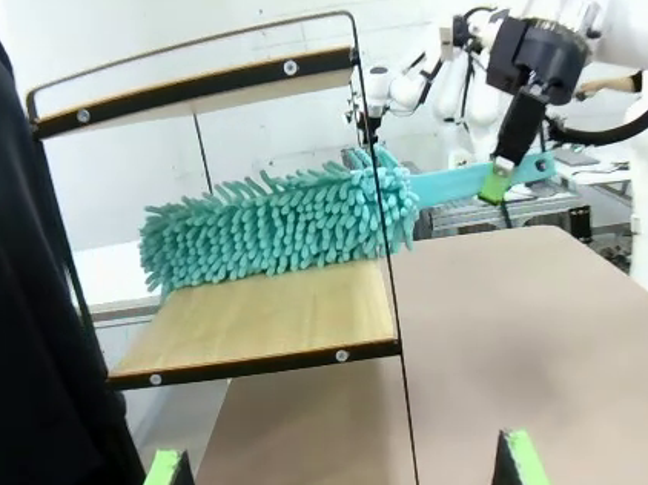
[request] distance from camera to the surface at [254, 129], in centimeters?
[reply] That's 341.1cm.
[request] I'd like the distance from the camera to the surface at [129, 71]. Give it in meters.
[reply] I'd estimate 2.698m.
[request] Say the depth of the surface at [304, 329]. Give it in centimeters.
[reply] I'd say 38.0cm.
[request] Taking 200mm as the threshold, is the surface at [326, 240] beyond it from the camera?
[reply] Yes
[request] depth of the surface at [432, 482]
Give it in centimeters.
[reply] It's about 42.8cm away.
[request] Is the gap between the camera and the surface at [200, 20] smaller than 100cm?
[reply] No
